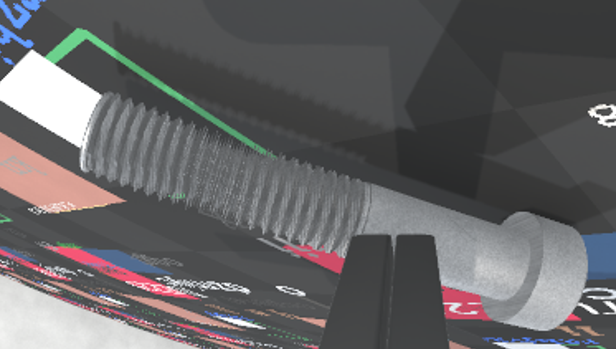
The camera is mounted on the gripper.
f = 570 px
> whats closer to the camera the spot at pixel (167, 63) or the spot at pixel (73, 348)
The spot at pixel (167, 63)
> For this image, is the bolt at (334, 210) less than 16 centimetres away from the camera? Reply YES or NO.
YES
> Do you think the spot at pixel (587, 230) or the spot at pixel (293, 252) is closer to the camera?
The spot at pixel (587, 230)
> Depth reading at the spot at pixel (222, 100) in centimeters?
10.6 centimetres
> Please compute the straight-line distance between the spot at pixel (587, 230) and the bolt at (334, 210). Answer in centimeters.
6.2 centimetres
